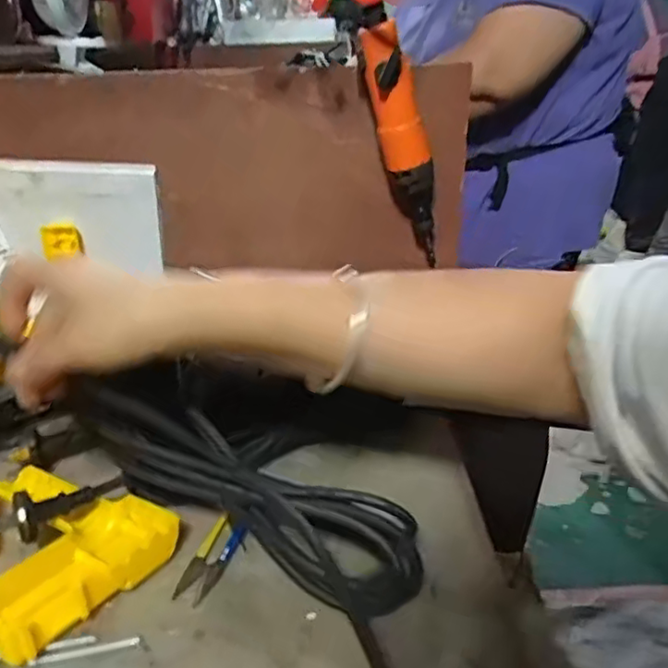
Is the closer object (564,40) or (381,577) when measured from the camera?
(381,577)

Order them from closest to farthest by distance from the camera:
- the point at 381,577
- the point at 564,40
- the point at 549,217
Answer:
the point at 381,577
the point at 564,40
the point at 549,217

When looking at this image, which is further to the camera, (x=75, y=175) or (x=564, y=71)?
(x=564, y=71)

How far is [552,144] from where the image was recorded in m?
1.10

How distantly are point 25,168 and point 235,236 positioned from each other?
0.19m

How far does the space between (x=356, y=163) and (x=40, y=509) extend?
1.230 feet

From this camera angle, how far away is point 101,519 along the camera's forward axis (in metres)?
0.43

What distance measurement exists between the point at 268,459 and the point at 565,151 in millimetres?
850

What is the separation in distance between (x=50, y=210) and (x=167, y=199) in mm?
108

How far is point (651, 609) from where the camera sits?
4.381 feet

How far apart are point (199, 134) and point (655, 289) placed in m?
0.41

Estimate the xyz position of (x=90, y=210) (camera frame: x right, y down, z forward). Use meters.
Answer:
(-0.224, -0.114, 0.590)

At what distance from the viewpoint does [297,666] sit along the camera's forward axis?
0.34 m

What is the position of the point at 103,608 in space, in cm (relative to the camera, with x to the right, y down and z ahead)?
(-13.6, 16.2, 37.8)

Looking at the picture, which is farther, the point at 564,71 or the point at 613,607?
the point at 613,607

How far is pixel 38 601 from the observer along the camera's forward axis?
37.6cm

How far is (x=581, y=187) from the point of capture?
3.855ft

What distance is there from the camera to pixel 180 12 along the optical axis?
4.963 feet

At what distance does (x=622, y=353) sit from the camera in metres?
0.30

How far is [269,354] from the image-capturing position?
0.37m

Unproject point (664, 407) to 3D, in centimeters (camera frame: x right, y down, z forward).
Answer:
(15.4, 3.4, 29.9)

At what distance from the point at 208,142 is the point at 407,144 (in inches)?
7.01

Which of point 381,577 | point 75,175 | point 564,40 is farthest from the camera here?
point 564,40
